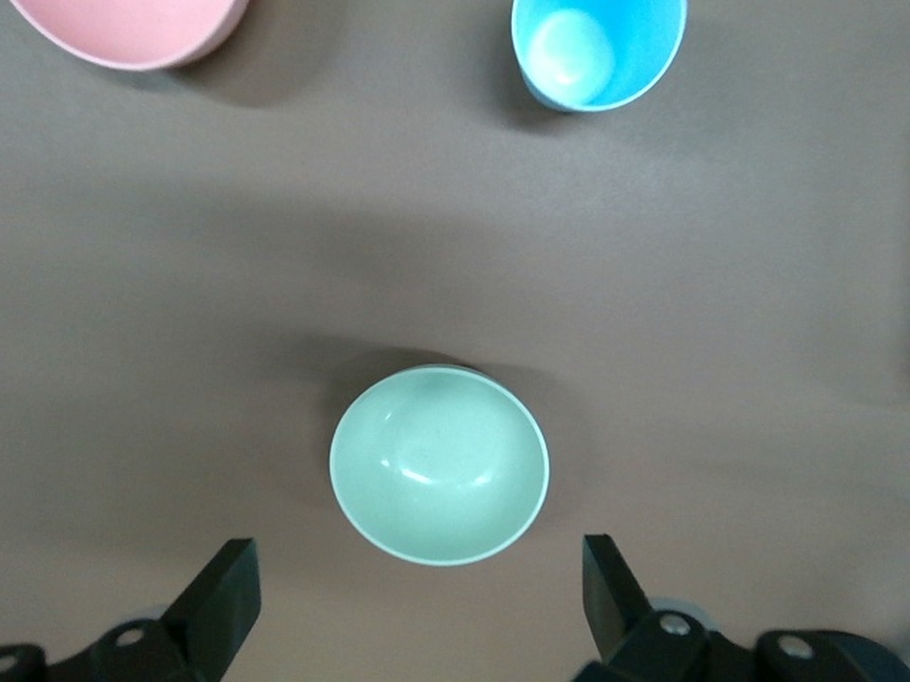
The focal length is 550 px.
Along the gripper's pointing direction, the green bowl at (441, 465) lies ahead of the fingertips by 0.22 metres.
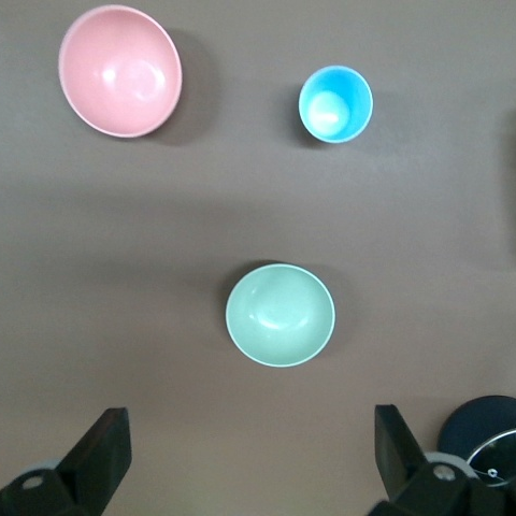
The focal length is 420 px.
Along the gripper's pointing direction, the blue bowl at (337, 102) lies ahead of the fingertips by 0.37 metres.
